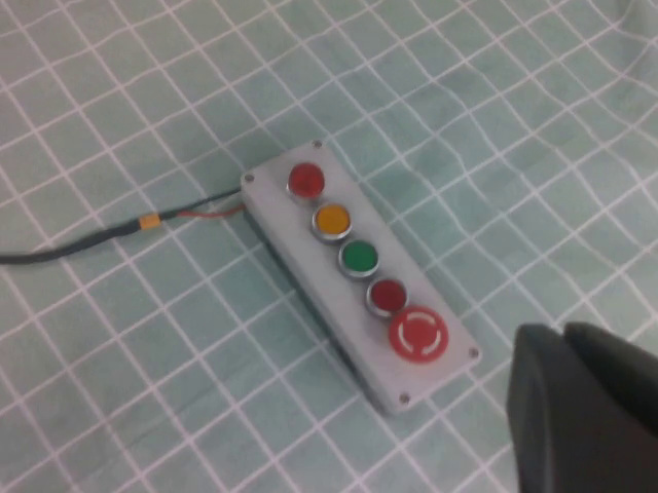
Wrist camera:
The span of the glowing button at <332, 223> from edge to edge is 1.0 inches.
